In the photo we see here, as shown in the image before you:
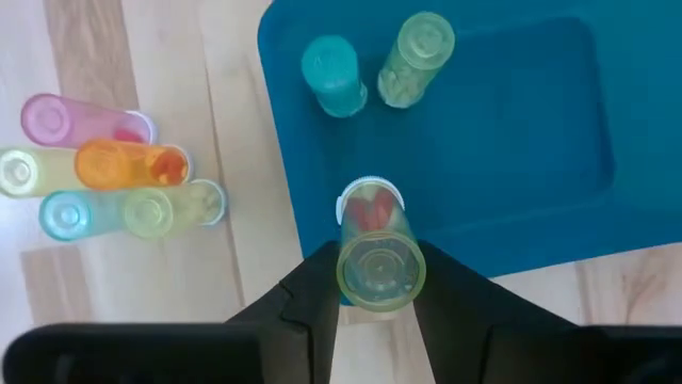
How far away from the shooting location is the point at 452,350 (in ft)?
0.246

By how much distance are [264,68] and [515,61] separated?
145 millimetres

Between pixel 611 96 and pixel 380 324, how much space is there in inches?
7.36

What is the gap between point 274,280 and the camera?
8.19 inches

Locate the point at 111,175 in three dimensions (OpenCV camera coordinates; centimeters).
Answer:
(-9.6, -0.8, 14.3)

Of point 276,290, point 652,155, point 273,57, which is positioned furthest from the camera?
point 652,155

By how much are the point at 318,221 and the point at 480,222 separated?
4.21 inches

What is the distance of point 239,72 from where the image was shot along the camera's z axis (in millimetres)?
201

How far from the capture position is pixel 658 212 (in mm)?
181

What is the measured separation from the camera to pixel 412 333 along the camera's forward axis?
0.209 meters

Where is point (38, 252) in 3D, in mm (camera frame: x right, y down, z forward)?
(-185, 35, 209)

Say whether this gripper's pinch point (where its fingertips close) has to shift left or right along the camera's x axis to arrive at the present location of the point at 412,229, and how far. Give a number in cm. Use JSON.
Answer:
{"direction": "right", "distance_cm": 3.0}

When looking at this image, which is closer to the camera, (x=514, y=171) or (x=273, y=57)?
(x=273, y=57)

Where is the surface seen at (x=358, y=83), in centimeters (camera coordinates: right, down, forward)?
(0.7, -4.8, 15.0)

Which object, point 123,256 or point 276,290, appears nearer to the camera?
point 276,290

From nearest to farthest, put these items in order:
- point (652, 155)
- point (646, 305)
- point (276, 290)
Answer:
1. point (276, 290)
2. point (652, 155)
3. point (646, 305)

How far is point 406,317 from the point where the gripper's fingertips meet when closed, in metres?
0.117

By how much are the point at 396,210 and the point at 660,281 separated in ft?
0.659

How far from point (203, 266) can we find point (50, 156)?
9.5cm

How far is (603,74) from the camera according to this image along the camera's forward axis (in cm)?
19.5

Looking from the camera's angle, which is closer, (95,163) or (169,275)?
(95,163)

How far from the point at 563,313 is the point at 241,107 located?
0.226m

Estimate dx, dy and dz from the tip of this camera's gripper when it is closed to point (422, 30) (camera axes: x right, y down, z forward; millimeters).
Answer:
(21, -83, 27)

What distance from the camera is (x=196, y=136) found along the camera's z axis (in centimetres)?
20.4

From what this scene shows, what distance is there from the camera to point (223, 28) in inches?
7.86

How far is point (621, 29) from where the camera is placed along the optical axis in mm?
189

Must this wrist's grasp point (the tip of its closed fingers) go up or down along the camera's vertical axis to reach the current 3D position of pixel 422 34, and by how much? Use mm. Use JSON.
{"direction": "up", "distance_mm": 81}
